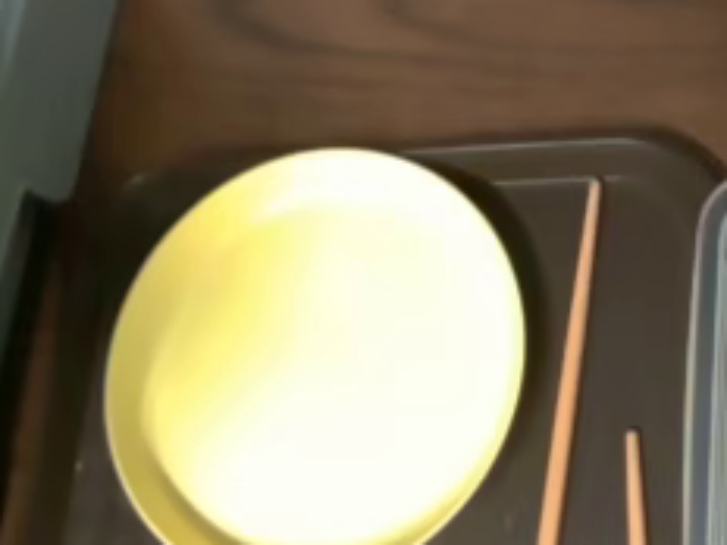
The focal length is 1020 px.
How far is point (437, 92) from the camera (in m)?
0.462
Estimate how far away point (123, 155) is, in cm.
50.3
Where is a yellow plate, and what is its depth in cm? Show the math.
Location: (318, 336)
Edges: (153, 532), (474, 211)
Span in the image = √((474 - 153)² + (532 - 211)²) = 454 px
Actual span ≈ 18.7 cm
Distance from the camera = focal length · actual span / span in the image = 1020 · 18.7 / 454 = 42.0 cm
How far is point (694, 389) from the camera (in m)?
0.289
